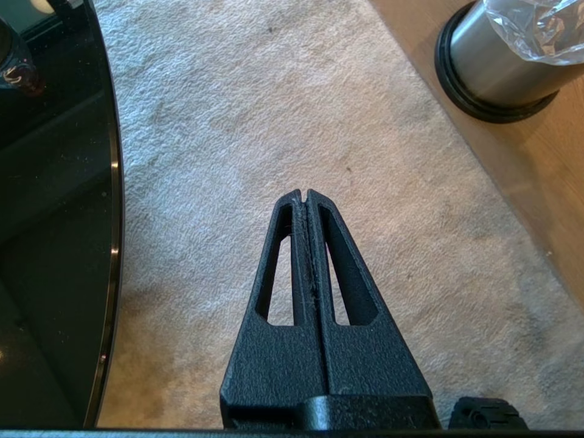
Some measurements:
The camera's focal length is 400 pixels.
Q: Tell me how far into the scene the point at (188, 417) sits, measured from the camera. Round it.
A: 61 cm
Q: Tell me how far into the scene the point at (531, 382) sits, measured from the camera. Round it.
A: 67 cm
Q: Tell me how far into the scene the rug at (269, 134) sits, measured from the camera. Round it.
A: 69 cm
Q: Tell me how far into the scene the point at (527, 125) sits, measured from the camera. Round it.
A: 74 cm
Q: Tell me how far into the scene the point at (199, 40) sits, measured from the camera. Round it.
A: 70 cm
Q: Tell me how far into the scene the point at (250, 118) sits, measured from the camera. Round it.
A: 69 cm
